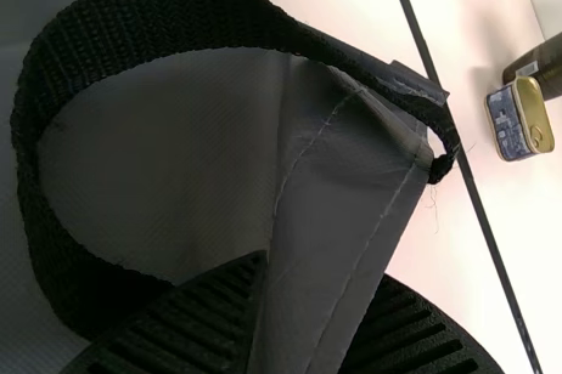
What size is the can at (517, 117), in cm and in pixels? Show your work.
Actual span ≈ 9.6 cm
Edges: (509, 84), (528, 157)
Span in the image = sqrt((528 - 509)^2 + (157 - 84)^2) = 75 px
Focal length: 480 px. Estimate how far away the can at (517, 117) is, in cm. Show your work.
Depth = focal length * actual span / span in the image = 480 * 9.6 / 75 = 61.4 cm
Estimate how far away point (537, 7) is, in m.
0.76
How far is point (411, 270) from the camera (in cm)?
49.4
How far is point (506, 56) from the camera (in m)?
0.68
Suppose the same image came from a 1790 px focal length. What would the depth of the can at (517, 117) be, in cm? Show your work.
Depth = focal length * actual span / span in the image = 1790 * 9.6 / 75 = 229.1 cm
